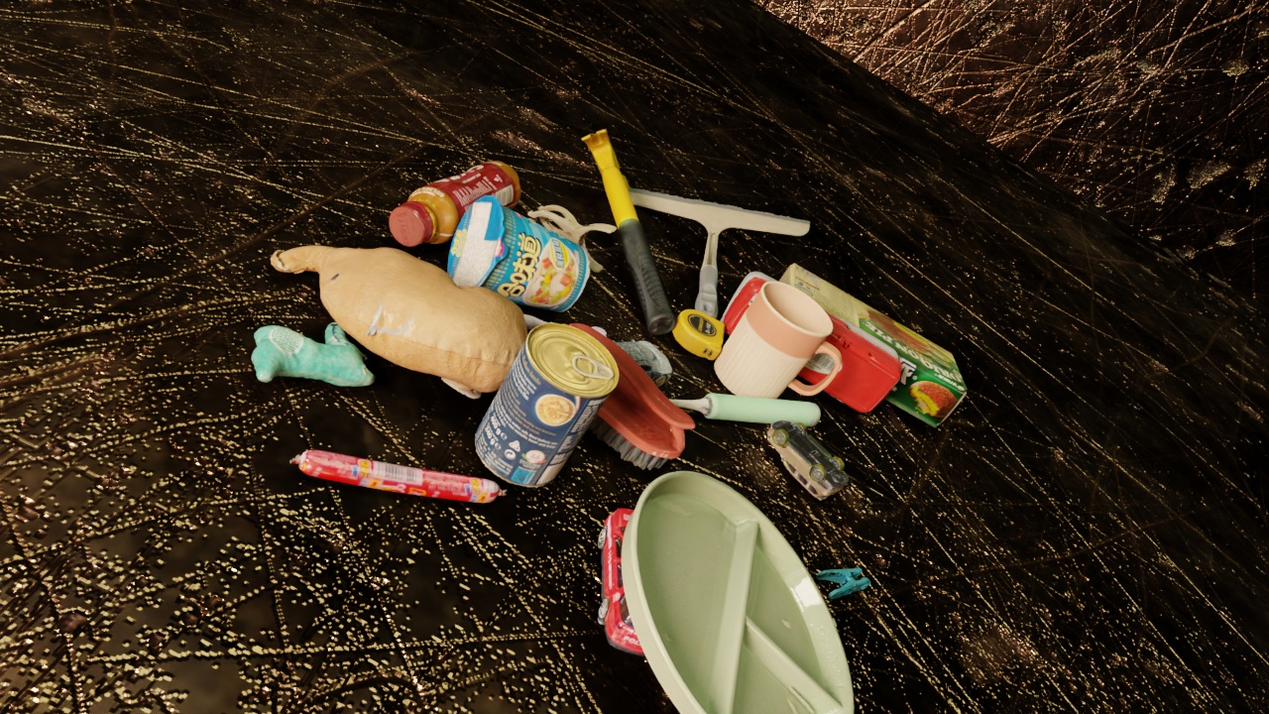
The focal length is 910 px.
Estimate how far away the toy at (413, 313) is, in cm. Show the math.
Edges: (274, 251), (514, 358)
Real span across the line of sight ≈ 21.5 cm
Apparent span = √((514 - 274)² + (358 - 251)²) = 263 px
Depth = focal length × real span / apparent span = 910 × 21.5 / 263 = 74.4 cm
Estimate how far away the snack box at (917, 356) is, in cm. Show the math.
Edges: (781, 279), (966, 388)
Real span across the line of sight ≈ 25.9 cm
Apparent span = √((966 - 781)² + (388 - 279)²) = 215 px
Depth = focal length × real span / apparent span = 910 × 25.9 / 215 = 109.6 cm
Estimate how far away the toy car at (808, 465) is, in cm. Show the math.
Edges: (769, 427), (842, 489)
Real span across the line of sight ≈ 9.4 cm
Apparent span = √((842 - 769)² + (489 - 427)²) = 96 px
Depth = focal length × real span / apparent span = 910 × 9.4 / 96 = 89.1 cm
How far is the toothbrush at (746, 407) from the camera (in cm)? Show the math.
Edges: (671, 402), (820, 415)
Real span across the line of sight ≈ 14.9 cm
Apparent span = √((820 - 671)² + (415 - 402)²) = 150 px
Depth = focal length × real span / apparent span = 910 × 14.9 / 150 = 90.4 cm
